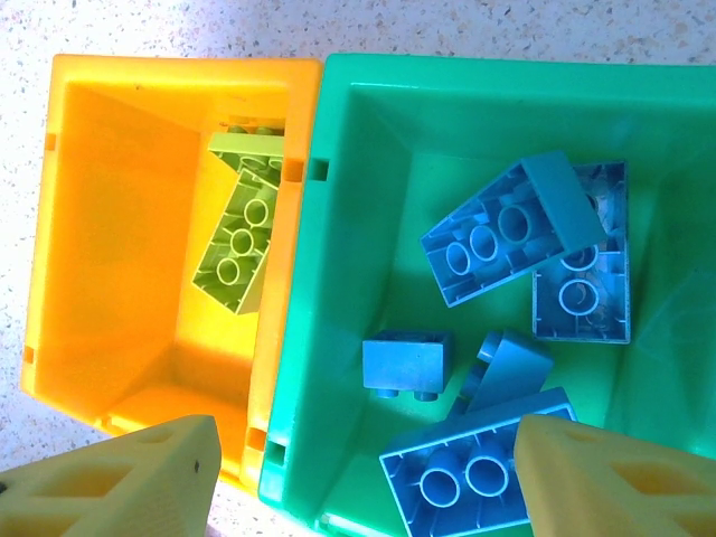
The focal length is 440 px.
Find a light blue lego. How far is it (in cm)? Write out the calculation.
Position in the image: (533, 217)
Edges: (489, 186), (526, 271)
Size in the image = √((526 − 489)² + (271 − 186)²) = 93 px
Real size ≈ 3.1 cm
Distance = focal length × real size / size in the image = 440 × 3.1 / 93 = 14.7 cm
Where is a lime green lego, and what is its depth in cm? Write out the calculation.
Position in the image: (229, 274)
Edges: (228, 307), (248, 133)
Size in the image = √((248 − 228)² + (307 − 133)²) = 175 px
Real size ≈ 8.1 cm
Distance = focal length × real size / size in the image = 440 × 8.1 / 175 = 20.4 cm
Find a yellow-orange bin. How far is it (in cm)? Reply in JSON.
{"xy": [132, 349], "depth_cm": 22.5}
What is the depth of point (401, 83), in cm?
12.2
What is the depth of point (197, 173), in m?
0.240
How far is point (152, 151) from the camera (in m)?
0.212
